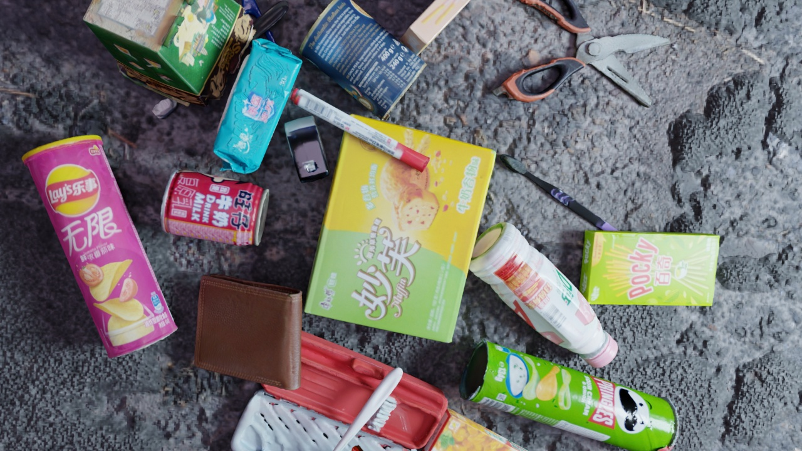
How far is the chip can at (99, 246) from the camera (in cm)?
57.0
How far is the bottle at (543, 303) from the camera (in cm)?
63.8
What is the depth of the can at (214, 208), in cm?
58.4
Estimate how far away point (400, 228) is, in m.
0.57
